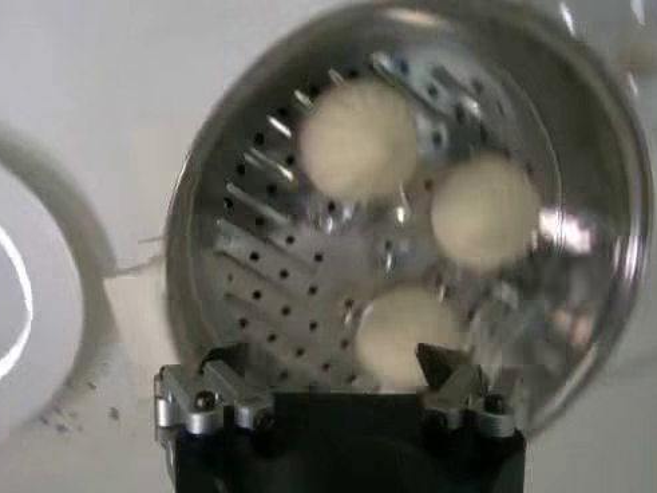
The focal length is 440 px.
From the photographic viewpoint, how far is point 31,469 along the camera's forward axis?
18.44 inches

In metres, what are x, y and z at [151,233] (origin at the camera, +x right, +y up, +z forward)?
(-0.175, 0.012, 0.430)

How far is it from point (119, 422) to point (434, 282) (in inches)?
14.91

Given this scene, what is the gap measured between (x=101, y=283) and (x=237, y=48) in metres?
0.262

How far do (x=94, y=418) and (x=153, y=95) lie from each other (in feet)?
1.137

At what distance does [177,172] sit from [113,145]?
6.1cm

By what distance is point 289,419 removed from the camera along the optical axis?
5.96 inches

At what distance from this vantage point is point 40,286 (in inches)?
16.14

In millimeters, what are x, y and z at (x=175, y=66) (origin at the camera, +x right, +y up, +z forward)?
(-138, 162, 394)

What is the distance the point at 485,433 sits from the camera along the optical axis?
0.491 ft

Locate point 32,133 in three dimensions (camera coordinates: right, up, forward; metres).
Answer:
(-0.264, 0.101, 0.382)

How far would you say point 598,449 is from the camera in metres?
0.594

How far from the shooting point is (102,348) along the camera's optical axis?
448 millimetres

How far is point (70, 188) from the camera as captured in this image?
1.315 feet

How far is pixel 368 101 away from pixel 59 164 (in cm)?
29.4

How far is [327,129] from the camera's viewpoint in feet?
0.925

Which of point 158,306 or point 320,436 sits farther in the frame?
point 158,306

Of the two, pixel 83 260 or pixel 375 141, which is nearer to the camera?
pixel 375 141

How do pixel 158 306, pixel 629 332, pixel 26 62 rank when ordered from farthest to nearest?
1. pixel 629 332
2. pixel 26 62
3. pixel 158 306

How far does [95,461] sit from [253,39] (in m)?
0.481

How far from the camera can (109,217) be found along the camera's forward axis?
0.415 m

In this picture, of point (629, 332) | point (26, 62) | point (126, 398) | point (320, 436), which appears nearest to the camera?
point (320, 436)

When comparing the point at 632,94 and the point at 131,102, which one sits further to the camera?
the point at 632,94
